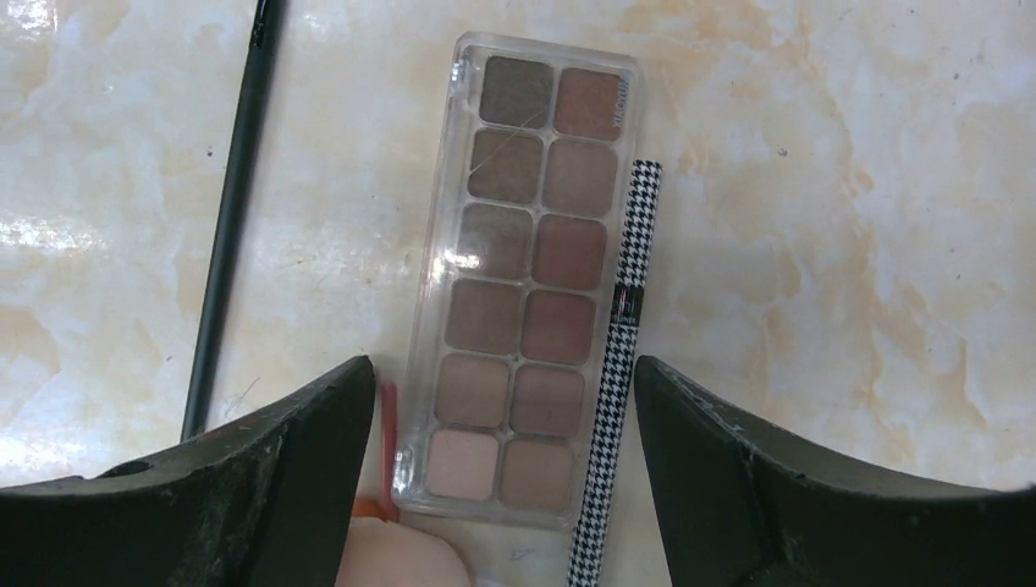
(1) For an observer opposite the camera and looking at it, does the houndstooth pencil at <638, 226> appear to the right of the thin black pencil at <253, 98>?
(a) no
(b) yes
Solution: (a) no
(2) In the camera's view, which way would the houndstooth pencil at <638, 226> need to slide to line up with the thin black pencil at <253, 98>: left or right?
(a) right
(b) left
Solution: (b) left
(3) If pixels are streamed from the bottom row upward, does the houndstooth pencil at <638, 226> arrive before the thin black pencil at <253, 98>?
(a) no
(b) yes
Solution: (b) yes
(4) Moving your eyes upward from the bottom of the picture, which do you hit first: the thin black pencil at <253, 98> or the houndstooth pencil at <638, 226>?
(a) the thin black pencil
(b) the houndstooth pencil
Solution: (b) the houndstooth pencil
